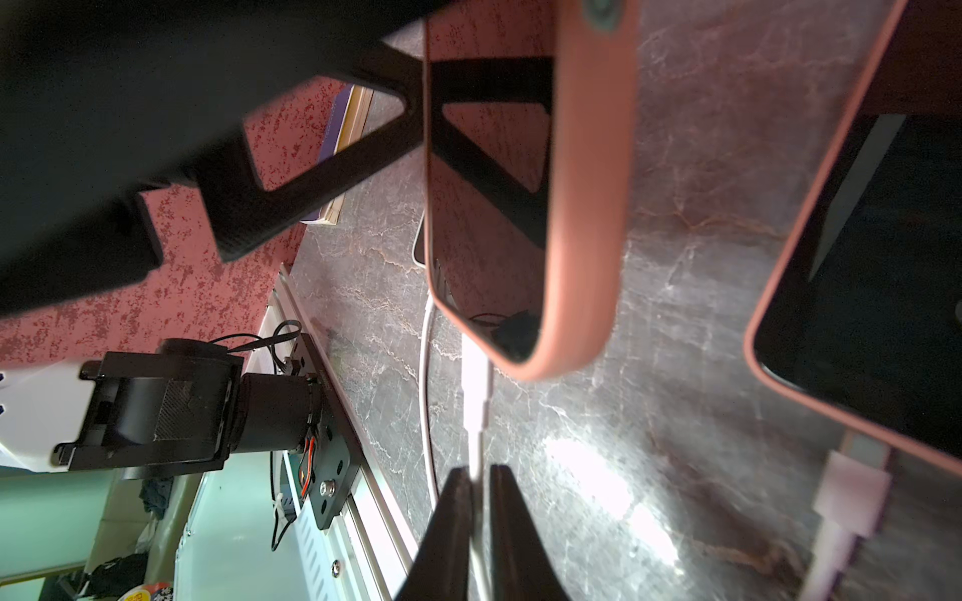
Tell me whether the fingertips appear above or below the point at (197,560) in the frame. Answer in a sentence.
The fingertips appear above the point at (197,560) in the frame.

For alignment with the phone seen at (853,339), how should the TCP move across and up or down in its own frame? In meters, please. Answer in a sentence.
Aligning the claw with the phone seen at (853,339) in the tool frame takes 0.102 meters to the right and 0.037 meters up.

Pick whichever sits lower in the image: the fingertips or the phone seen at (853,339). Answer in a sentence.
In the image, the fingertips appear lower than the phone seen at (853,339).

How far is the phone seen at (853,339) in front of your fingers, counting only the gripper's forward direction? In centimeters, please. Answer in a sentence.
Only counting the approach direction, the phone seen at (853,339) is forward of the fingertip plane by 1.5 centimeters.

